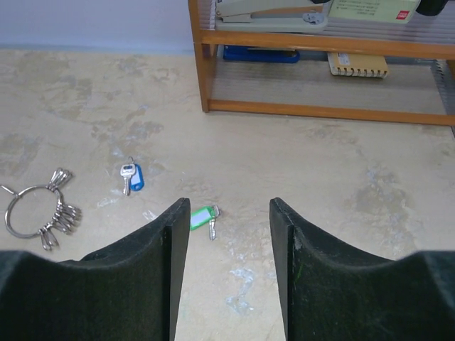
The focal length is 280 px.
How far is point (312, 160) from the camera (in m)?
0.455
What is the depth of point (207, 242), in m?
0.397
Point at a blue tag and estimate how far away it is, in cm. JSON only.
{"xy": [136, 185], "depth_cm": 43.8}
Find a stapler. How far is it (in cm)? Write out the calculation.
Position in the image: (249, 15)
Edge pixels: (216, 16), (325, 16)
Size in pixels = 325 − 216 = 109 px
Physical size ≈ 14.6 cm
Depth = focal length × physical size / size in pixels = 280 × 14.6 / 109 = 37.5 cm
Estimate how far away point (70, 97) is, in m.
0.526
